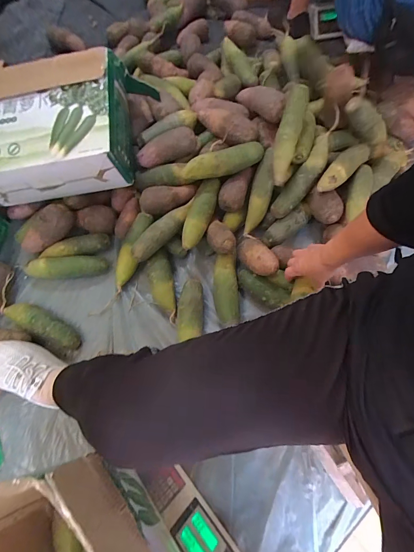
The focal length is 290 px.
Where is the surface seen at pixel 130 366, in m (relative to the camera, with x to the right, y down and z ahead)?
(-0.081, 0.095, 0.310)

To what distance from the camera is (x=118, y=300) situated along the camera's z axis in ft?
2.377

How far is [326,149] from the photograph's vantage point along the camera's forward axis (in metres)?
0.742

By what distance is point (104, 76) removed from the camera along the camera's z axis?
0.637 meters

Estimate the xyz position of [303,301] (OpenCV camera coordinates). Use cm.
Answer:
(13.0, 3.5, 39.5)

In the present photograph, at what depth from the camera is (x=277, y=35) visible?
1.198m

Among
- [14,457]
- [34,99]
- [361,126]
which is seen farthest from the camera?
[361,126]

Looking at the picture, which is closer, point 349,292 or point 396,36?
point 349,292

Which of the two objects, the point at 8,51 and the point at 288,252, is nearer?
the point at 288,252

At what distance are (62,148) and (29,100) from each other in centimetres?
16.7

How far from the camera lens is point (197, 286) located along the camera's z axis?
0.691 m

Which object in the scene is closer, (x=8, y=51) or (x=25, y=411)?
(x=25, y=411)

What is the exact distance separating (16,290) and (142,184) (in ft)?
1.420

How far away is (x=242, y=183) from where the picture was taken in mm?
736

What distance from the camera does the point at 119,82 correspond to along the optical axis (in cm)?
69.4

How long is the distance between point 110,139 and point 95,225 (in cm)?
23.9

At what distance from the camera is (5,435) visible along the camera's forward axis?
0.613 metres

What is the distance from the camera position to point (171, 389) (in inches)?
11.67

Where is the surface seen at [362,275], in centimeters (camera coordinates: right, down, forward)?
(21.7, -0.1, 40.9)

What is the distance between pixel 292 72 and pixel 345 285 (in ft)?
2.803

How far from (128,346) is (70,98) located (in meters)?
0.563

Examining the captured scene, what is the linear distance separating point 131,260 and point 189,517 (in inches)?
20.94

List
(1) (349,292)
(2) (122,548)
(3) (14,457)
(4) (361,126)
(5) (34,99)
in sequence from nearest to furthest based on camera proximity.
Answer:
(2) (122,548) < (1) (349,292) < (3) (14,457) < (5) (34,99) < (4) (361,126)
